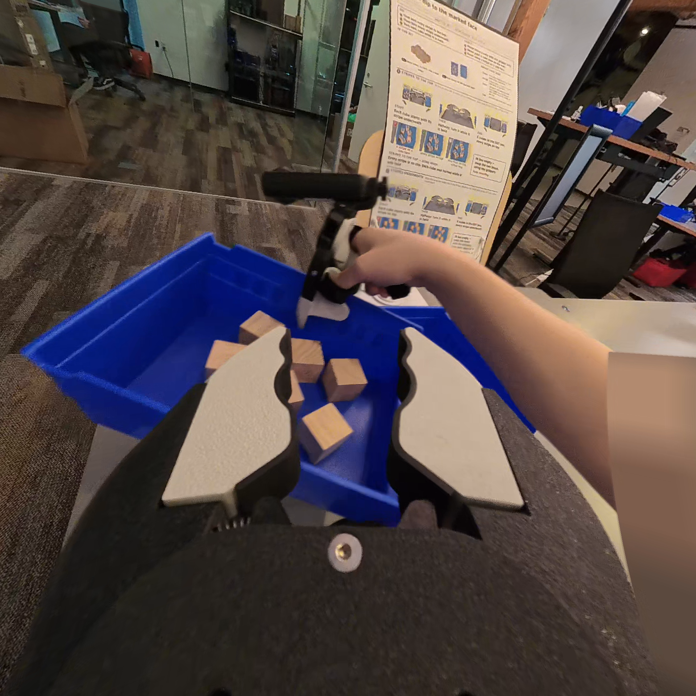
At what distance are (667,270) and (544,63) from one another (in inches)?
130.97

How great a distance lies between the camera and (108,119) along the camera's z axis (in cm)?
326.0

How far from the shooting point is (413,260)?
0.915 feet

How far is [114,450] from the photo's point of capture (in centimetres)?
36.7

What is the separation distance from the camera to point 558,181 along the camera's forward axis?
3.145 ft

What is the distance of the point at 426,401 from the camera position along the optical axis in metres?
0.087

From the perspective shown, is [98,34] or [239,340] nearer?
[239,340]

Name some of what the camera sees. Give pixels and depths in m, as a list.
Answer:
- bin [124,339]: 0.259 m

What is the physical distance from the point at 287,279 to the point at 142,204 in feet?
8.273

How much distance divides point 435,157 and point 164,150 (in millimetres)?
3651

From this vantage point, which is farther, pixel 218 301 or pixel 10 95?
pixel 10 95

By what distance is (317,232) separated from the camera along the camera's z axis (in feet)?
8.308

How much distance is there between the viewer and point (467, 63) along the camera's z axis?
1.698 ft

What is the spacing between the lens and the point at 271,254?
83.41 inches

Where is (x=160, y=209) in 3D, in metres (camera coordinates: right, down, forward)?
(-1.400, -1.032, 2.180)

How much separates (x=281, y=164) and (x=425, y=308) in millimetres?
3818

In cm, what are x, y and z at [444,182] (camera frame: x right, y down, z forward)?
(18.3, -31.3, 55.2)

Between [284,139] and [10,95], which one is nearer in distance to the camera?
[10,95]
